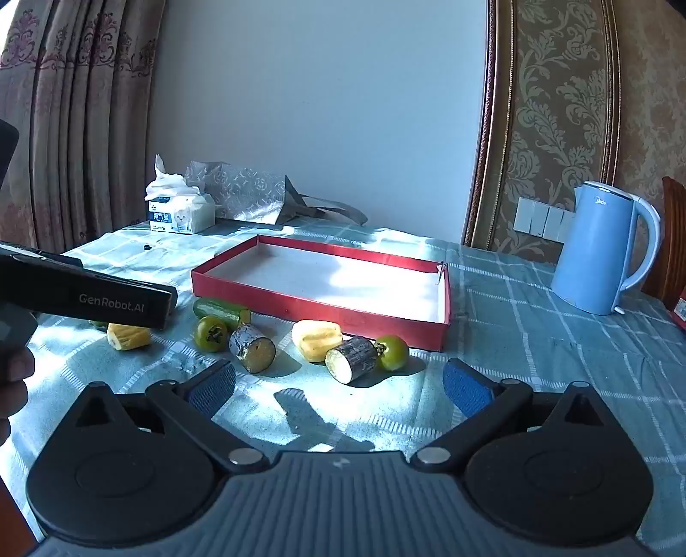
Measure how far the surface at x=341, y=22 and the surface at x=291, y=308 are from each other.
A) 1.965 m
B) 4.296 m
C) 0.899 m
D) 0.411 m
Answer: C) 0.899 m
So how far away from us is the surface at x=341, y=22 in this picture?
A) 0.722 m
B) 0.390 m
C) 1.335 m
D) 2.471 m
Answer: A) 0.722 m
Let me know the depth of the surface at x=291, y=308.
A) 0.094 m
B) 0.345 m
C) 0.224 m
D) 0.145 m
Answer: B) 0.345 m
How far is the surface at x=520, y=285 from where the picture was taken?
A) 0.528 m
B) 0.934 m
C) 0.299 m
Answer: A) 0.528 m
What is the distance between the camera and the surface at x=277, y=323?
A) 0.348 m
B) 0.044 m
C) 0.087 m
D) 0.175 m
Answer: A) 0.348 m
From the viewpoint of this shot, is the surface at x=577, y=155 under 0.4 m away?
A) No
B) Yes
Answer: A) No
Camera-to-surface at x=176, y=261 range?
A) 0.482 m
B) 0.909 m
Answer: A) 0.482 m
